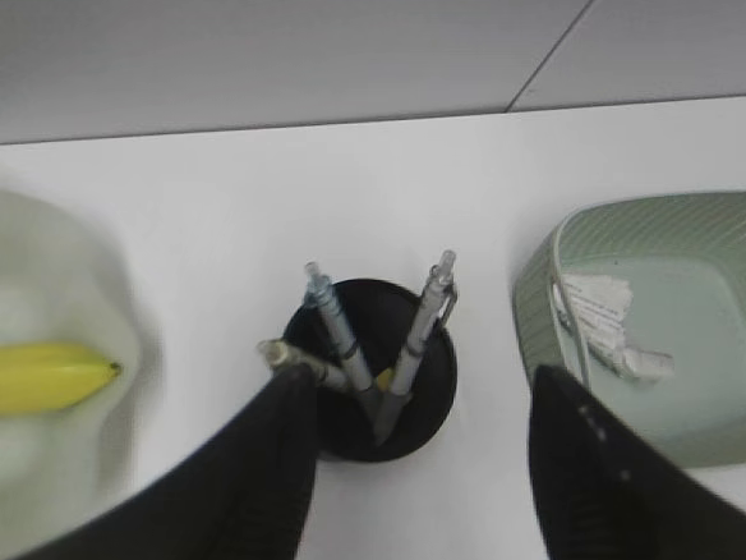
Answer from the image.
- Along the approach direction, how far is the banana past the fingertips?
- about 15.2 cm
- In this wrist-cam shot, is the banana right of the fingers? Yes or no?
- no
